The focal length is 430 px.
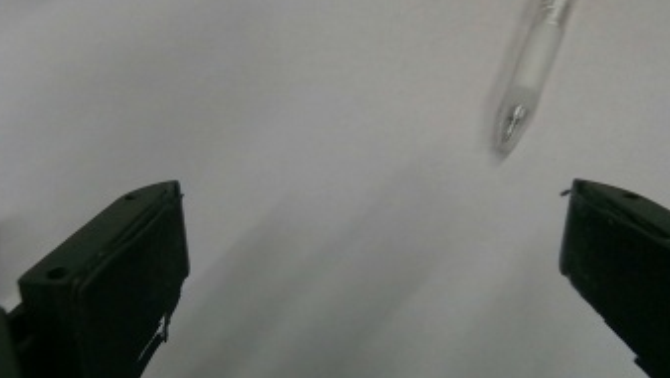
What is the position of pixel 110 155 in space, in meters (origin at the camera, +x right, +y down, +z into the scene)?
(-0.072, -0.011, 0.136)

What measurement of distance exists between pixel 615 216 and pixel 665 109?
11.5cm

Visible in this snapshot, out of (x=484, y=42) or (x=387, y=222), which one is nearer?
(x=387, y=222)

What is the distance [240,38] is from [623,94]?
0.14 meters

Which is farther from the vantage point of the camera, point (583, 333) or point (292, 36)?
point (292, 36)

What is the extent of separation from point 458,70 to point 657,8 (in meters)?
0.09

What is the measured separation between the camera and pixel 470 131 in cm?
14.9

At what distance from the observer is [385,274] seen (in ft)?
0.43

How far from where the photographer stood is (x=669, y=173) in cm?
14.9

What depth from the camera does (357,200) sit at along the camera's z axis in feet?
0.45

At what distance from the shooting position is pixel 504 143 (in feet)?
0.48

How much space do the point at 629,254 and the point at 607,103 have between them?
0.11 metres

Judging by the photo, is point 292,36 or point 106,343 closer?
point 106,343

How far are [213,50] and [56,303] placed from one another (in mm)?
115

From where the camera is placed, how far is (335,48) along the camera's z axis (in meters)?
0.16

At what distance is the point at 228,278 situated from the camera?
12.7cm

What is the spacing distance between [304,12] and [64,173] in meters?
0.10

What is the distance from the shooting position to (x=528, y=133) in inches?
5.93

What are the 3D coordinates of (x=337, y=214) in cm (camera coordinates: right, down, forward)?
(0.1, 0.8, 13.6)

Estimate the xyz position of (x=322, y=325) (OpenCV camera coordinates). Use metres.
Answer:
(-0.004, 0.039, 0.125)

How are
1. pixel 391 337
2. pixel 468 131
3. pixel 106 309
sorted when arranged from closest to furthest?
pixel 106 309
pixel 391 337
pixel 468 131

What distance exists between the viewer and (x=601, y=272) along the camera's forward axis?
8.0 centimetres

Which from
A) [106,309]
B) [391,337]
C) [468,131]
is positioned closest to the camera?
[106,309]
